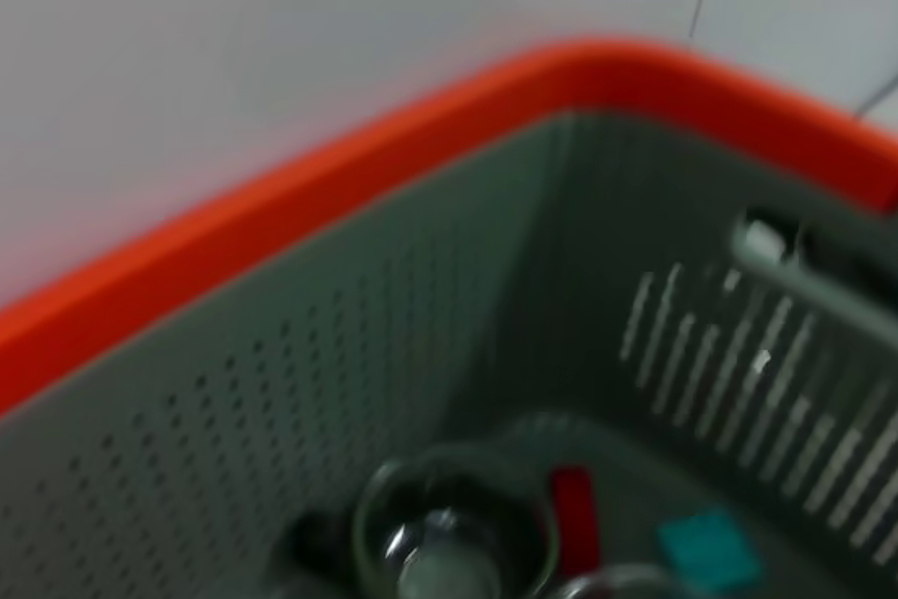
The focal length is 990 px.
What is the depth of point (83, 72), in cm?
21.6
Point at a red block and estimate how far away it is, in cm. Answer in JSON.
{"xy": [575, 518], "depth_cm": 40.2}
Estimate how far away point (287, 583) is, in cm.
38.1
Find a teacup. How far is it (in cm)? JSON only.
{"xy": [446, 560], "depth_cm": 39.6}
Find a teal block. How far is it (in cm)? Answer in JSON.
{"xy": [708, 547], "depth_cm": 39.7}
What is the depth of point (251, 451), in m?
0.321
